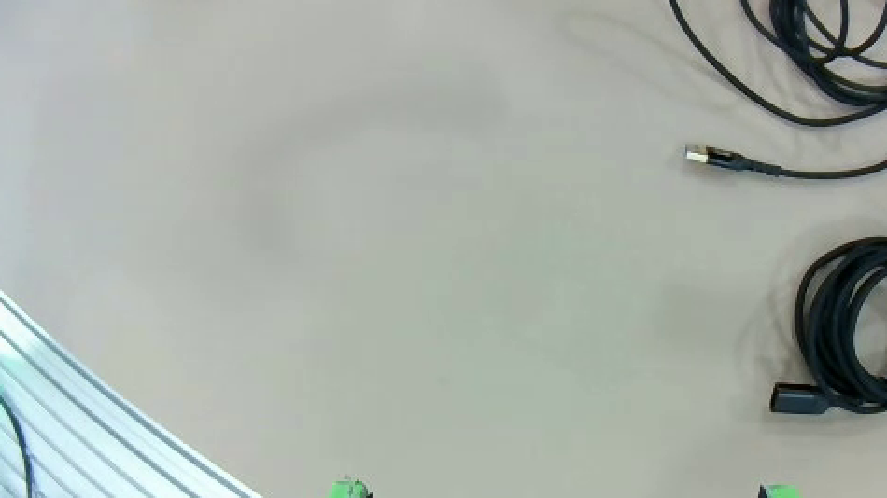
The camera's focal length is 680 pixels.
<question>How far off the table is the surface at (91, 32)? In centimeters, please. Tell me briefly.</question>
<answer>Its height is 0.0 cm.</answer>
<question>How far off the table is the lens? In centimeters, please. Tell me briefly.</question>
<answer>It's 38.4 cm up.</answer>
